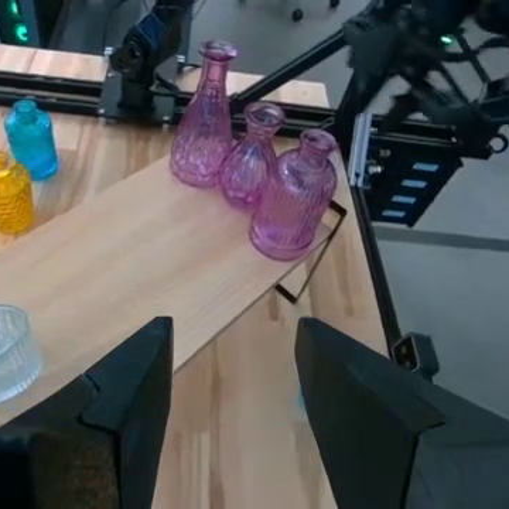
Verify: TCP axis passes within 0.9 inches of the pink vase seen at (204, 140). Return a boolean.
true
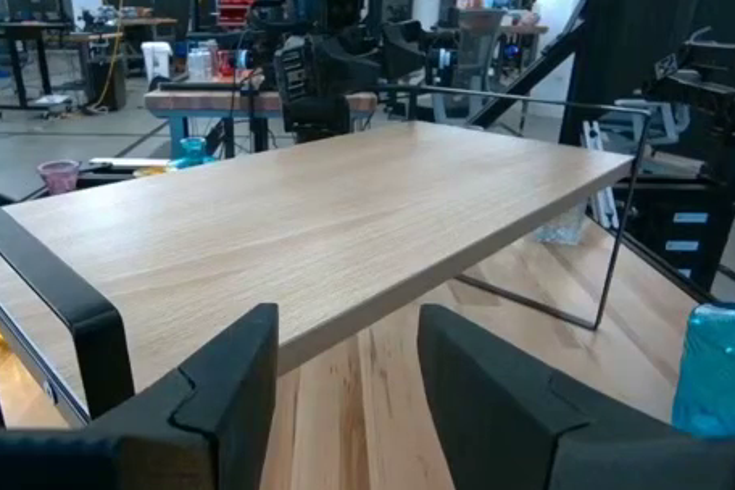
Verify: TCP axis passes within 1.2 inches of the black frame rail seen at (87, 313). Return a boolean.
false
